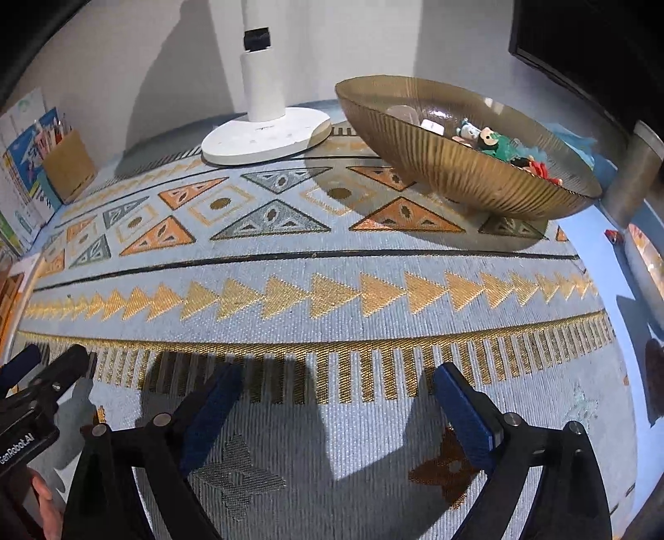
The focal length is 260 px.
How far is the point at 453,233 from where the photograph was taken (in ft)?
0.554

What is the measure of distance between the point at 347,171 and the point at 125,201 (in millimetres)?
260

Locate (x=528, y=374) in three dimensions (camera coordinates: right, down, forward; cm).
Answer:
(11.1, 4.6, 11.0)

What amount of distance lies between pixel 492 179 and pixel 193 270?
19.2 centimetres

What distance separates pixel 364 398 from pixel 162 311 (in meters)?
0.131

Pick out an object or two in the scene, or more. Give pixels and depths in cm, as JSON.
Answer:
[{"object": "ribbed amber bowl", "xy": [457, 175], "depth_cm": 12.5}, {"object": "patterned tabletop cloth", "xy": [332, 291], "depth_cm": 14.3}]

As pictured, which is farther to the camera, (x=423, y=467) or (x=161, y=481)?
(x=423, y=467)

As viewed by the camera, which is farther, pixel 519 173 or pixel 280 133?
pixel 280 133

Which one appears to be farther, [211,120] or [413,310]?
[211,120]

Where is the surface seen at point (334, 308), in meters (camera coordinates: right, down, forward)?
(0.000, 0.008, 0.136)

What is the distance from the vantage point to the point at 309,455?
9.6 centimetres

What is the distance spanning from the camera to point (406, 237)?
0.545 ft

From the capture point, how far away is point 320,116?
259mm

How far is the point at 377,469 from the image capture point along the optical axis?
9.2 centimetres

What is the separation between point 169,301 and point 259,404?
0.296 ft

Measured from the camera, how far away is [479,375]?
11.3 centimetres

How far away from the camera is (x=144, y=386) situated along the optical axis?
0.109 metres

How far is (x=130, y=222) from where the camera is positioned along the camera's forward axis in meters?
0.190
